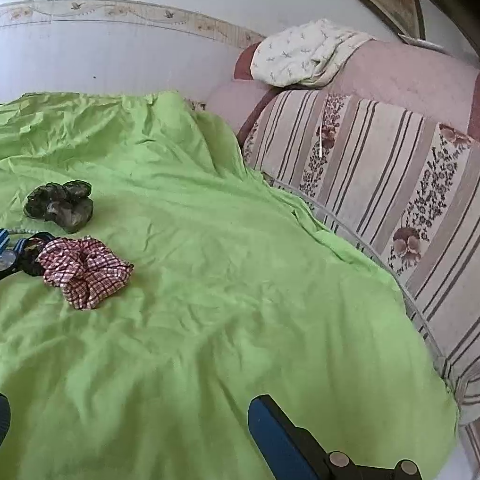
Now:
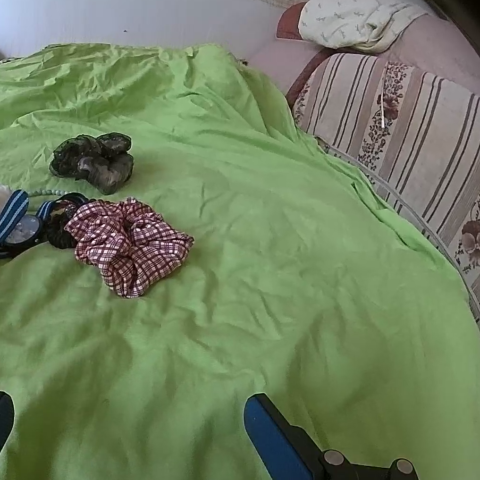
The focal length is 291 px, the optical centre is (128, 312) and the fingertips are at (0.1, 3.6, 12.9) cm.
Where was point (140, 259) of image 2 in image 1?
[92, 281]
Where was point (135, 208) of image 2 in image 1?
[90, 244]
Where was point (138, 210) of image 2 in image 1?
[93, 245]
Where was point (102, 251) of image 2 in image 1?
[63, 274]
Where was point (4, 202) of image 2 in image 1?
out of view
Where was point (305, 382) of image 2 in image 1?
[217, 364]
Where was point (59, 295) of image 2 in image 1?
[31, 309]
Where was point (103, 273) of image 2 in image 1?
[63, 290]
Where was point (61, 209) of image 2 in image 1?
[33, 245]
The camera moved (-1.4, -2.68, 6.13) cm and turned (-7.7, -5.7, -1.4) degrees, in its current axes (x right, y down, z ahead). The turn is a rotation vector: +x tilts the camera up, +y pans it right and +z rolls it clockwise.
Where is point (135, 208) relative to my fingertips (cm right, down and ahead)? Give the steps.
In image 1: (90, 244)
Lens distortion: too large to triangulate
Depth ≈ 21.8 cm
Right of the camera ≈ 0.5 cm
Down from the camera ≈ -8.1 cm
From the fingertips = (right, down, depth) − fingertips = (0.5, -8.1, 21.8) − (0.1, 3.6, 12.9) = (0.4, -11.7, 8.9) cm
If I closed now, would that point be between the fingertips? no
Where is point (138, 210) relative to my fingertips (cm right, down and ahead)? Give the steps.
In image 1: (93, 245)
Lens distortion: too large to triangulate
Depth ≈ 22.0 cm
Right of the camera ≈ 0.8 cm
Down from the camera ≈ -8.1 cm
From the fingertips = (right, down, depth) − fingertips = (0.8, -8.1, 22.0) − (0.1, 3.6, 12.9) = (0.7, -11.7, 9.1) cm
If I closed now, would that point be between the fingertips? no
